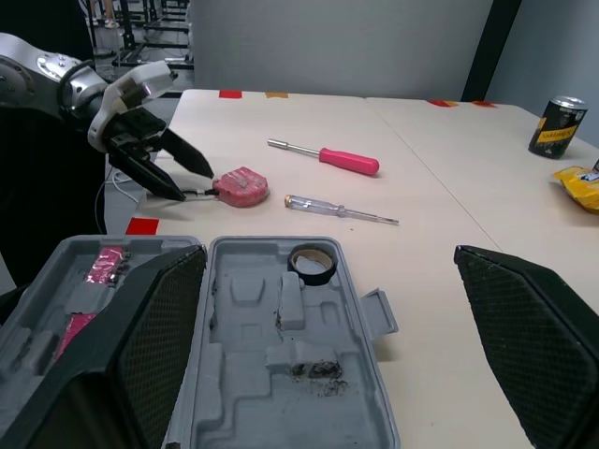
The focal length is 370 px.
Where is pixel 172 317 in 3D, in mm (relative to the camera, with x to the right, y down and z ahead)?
(-27, 20, 77)

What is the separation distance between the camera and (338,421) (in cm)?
21.3

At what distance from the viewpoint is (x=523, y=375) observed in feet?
0.240

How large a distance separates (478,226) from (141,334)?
0.421m

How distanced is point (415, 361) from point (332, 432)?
82 millimetres

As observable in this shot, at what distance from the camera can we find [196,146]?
53.1cm

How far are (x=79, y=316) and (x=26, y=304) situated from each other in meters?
0.039

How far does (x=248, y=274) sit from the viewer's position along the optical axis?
0.314 metres

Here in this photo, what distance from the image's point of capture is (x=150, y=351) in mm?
67

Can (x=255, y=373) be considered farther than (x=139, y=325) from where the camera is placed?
Yes

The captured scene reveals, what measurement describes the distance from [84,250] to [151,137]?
144mm

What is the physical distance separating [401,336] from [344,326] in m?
0.044

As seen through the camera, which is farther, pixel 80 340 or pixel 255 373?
pixel 255 373

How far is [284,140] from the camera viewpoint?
1.863 feet

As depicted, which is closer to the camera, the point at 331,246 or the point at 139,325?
the point at 139,325

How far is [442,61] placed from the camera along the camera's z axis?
2.709 ft

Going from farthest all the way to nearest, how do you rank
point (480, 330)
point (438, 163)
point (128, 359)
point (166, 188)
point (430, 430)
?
point (438, 163) → point (166, 188) → point (430, 430) → point (480, 330) → point (128, 359)

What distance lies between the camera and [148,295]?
0.230 feet

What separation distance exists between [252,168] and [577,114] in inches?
19.98

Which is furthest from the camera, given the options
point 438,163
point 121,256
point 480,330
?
point 438,163

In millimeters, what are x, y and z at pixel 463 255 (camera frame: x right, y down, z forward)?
(46, 8, 99)

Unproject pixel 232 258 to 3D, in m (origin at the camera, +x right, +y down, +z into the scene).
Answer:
(-0.058, 0.030, 0.330)

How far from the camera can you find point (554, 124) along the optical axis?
1.856 ft
